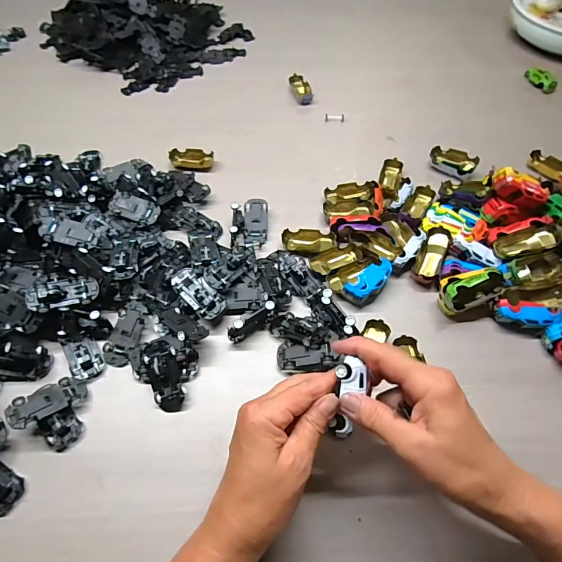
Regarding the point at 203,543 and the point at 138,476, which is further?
the point at 138,476

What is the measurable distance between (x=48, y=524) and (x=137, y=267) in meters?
0.244

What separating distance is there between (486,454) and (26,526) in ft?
1.199

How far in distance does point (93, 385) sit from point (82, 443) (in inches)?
2.13

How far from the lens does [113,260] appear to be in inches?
16.56

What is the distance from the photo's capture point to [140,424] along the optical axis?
362 mm

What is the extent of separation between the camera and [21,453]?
0.346 meters

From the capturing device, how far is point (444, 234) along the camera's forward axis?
17.80 inches

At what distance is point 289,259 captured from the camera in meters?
0.449

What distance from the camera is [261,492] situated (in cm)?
24.5

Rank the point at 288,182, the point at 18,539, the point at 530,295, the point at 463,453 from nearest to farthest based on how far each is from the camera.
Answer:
the point at 463,453 → the point at 18,539 → the point at 530,295 → the point at 288,182

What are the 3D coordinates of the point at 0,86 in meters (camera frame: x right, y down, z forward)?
(-0.501, -0.347, 0.685)

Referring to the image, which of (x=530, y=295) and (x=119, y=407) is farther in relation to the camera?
(x=530, y=295)

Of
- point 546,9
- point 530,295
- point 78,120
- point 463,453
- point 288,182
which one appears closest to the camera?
point 463,453

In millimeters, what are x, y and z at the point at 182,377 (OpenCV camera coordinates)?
(-98, 96, 381)

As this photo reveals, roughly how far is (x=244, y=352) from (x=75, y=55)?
27.00 inches

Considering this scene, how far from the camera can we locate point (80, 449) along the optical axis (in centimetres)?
35.0

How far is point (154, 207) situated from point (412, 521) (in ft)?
1.386

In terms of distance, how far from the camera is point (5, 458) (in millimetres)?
341

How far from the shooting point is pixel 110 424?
363 millimetres

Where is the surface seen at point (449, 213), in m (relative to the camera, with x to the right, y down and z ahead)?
(0.207, -0.083, 0.473)

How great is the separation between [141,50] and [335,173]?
448mm

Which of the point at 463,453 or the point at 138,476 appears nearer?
the point at 463,453
